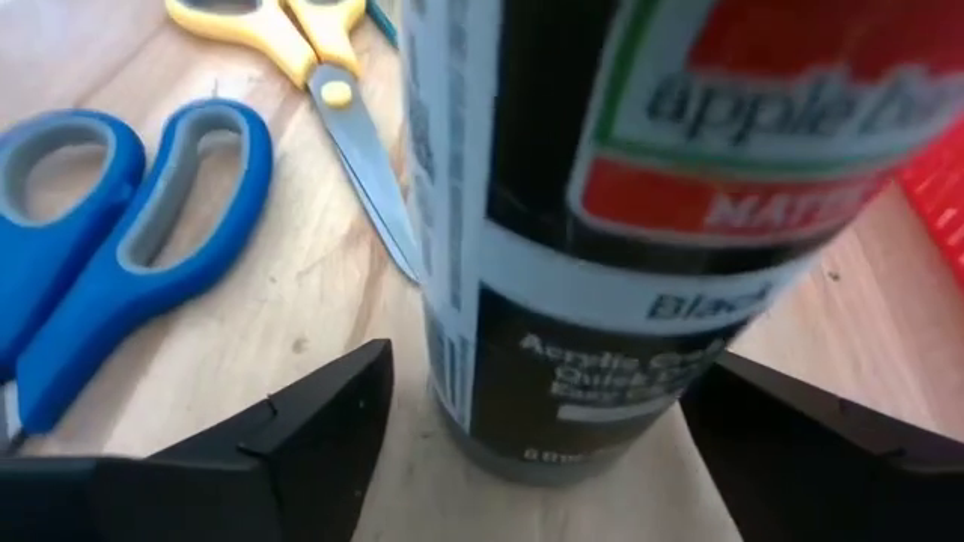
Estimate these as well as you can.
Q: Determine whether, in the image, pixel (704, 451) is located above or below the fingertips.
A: Below
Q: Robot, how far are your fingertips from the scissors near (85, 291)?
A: 105 millimetres
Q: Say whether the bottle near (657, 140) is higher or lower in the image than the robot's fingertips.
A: Higher
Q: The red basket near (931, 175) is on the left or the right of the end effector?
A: Right
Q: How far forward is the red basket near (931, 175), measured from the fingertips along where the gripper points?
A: 54 millimetres
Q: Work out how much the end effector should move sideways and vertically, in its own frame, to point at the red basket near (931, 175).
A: Right 126 millimetres, up 32 millimetres
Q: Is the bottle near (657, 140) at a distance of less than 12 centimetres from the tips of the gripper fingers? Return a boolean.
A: True
